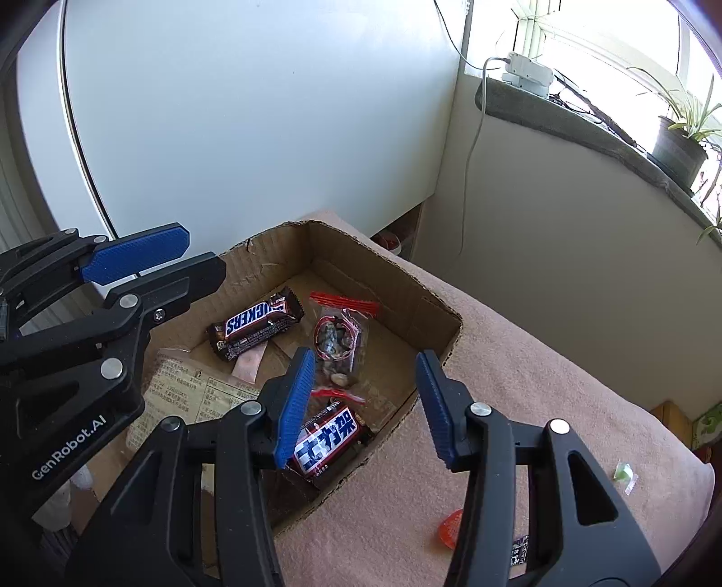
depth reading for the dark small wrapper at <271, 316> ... 20.6cm.
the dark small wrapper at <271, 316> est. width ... 2.9cm.
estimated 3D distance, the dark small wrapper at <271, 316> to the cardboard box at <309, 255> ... 7.7cm.
